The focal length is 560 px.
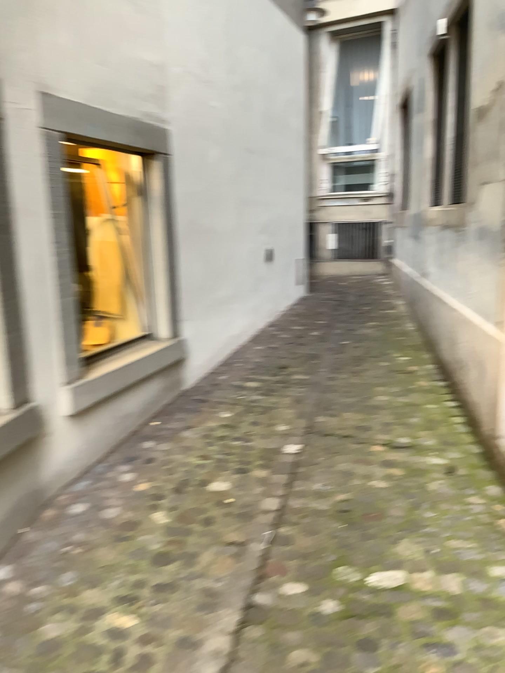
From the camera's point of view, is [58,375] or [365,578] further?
[58,375]

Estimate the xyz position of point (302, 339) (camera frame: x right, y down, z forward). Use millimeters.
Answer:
(447, 88, 4918)

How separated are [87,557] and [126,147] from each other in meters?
2.19

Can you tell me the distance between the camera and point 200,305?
424 cm

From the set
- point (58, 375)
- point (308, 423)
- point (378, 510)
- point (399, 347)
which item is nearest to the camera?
point (378, 510)

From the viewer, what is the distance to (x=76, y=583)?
6.69 ft

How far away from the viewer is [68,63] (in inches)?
104

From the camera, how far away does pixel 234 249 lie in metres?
4.84

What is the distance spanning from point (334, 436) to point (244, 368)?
1.25 m

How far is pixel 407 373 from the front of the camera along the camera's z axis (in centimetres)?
406

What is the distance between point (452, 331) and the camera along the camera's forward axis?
10.6 ft

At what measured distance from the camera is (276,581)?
2041 mm

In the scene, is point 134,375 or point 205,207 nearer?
point 134,375

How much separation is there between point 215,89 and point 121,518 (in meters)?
3.25

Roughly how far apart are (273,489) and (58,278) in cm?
141

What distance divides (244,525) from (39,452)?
0.99 meters

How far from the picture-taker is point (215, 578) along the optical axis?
206cm

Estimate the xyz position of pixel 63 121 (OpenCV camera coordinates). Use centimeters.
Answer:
(-88, -97, 261)

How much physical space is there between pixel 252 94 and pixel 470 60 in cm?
240

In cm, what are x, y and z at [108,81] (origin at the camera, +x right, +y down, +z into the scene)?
(-75, -129, 293)

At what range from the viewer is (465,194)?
10.1ft

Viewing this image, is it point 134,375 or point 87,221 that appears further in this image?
point 87,221

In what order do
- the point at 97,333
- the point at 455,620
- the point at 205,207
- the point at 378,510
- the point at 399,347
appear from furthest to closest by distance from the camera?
the point at 399,347, the point at 205,207, the point at 97,333, the point at 378,510, the point at 455,620
